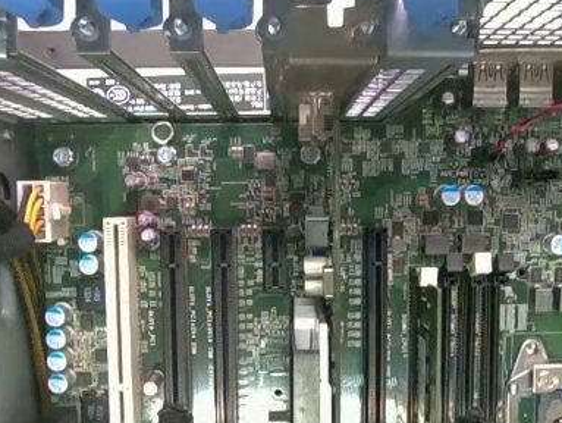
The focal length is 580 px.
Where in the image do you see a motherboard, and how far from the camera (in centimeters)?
(272, 219), 23.7 centimeters

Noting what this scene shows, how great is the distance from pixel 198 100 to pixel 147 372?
11.5 cm

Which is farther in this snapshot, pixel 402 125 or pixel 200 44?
pixel 402 125

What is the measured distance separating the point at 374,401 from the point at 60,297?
0.136 m

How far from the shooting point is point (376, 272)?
234 millimetres

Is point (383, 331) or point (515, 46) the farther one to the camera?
point (383, 331)

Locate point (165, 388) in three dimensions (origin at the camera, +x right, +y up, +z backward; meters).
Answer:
(-0.048, -0.073, -0.235)

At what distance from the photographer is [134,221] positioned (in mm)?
232

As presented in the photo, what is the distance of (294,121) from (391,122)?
0.039 metres

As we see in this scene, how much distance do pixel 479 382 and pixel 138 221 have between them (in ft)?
0.509

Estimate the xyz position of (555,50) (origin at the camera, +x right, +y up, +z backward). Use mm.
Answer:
(95, 55, -198)

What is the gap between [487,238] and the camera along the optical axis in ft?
0.773

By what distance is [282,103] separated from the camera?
193mm

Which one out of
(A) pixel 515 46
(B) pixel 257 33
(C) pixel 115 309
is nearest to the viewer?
(B) pixel 257 33

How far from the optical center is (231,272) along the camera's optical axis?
23.6 centimetres

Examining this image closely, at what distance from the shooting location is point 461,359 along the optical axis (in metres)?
0.236

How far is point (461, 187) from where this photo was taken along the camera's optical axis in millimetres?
232

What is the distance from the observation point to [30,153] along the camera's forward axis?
0.776 ft
